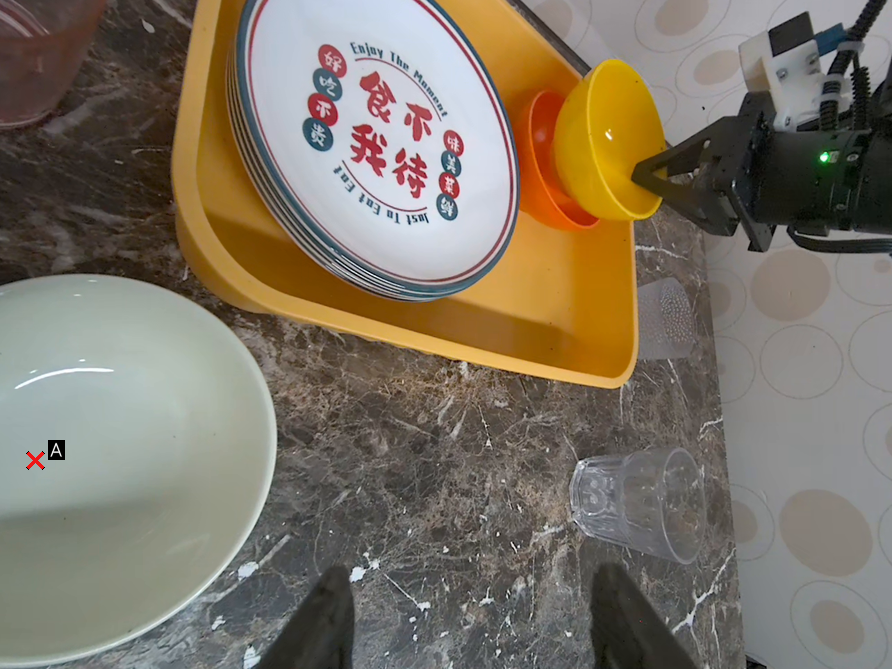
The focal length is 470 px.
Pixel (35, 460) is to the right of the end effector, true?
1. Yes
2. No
2.
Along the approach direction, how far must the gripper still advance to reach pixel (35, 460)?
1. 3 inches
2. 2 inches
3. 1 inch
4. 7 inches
1.
